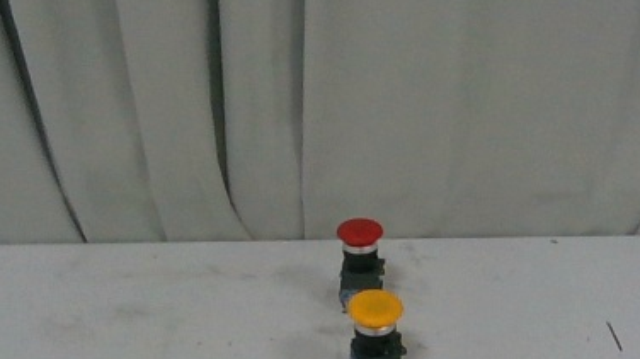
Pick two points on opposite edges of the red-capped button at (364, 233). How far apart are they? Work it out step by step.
True span: about 3.6 cm
Edge pixels: (337, 233), (382, 233)
Span in the image = 382 - 337 = 45 px
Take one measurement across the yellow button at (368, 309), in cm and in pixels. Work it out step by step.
True span: about 3.7 cm
Edge pixels: (348, 309), (402, 309)
Span in the image = 402 - 348 = 54 px
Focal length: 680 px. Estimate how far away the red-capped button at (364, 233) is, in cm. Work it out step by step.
Depth = focal length * true span / span in the image = 680 * 3.6 / 45 = 54.4 cm
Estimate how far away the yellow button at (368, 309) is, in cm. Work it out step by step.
Depth = focal length * true span / span in the image = 680 * 3.7 / 54 = 46.6 cm
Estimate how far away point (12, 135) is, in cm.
61.8
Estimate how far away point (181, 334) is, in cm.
56.7
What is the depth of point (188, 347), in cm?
55.1
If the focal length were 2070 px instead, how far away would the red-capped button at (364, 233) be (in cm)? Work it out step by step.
Depth = focal length * true span / span in the image = 2070 * 3.6 / 45 = 165.6 cm
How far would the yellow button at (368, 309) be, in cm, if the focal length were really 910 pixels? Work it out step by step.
Depth = focal length * true span / span in the image = 910 * 3.7 / 54 = 62.4 cm
